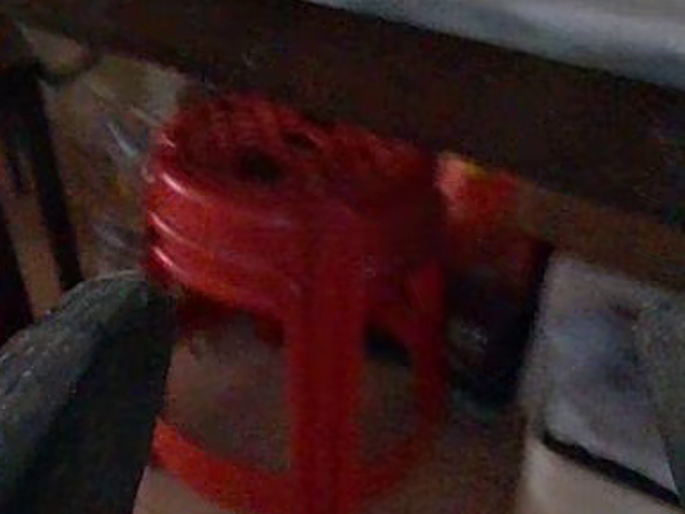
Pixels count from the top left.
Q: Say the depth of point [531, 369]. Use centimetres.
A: Estimated at 100.0 centimetres.
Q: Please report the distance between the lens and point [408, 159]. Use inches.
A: 28.6 inches from the camera.
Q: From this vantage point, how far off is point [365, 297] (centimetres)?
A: Around 67.0 centimetres.
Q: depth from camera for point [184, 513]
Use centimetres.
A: About 90.7 centimetres.
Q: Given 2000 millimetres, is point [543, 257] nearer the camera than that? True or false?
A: True.
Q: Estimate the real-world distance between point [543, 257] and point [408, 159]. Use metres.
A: ~0.307 metres
